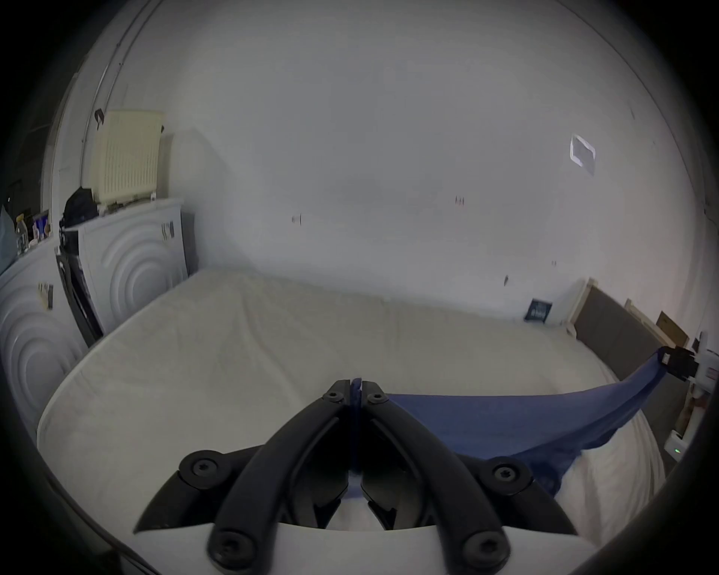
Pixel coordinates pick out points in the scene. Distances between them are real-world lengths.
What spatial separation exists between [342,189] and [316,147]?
206 mm

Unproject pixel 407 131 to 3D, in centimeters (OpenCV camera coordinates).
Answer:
(18.1, -59.3, 64.7)

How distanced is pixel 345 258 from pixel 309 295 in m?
0.226

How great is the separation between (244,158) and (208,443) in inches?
39.96

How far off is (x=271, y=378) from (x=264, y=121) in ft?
3.180

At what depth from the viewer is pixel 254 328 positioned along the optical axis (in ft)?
1.790

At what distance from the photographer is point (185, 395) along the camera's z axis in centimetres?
30.7

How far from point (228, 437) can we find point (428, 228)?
34.92 inches

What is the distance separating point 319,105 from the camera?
62.7 cm

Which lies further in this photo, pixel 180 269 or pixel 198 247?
pixel 198 247

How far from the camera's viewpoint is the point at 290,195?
801mm

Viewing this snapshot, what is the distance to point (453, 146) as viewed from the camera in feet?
2.125

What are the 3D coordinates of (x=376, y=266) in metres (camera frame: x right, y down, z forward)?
(0.071, -0.094, 0.887)

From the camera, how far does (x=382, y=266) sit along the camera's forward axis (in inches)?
34.82

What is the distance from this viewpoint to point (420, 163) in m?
0.696

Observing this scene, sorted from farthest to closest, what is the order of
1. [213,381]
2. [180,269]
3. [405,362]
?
[180,269], [405,362], [213,381]

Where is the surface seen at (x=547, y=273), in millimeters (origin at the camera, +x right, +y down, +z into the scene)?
(938, -76, 795)

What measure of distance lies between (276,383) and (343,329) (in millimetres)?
267

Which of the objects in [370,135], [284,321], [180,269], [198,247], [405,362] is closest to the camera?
[405,362]

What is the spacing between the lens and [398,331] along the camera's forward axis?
0.662m

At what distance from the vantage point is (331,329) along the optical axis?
610 mm

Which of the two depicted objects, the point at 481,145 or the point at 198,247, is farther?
the point at 198,247

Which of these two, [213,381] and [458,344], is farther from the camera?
[458,344]
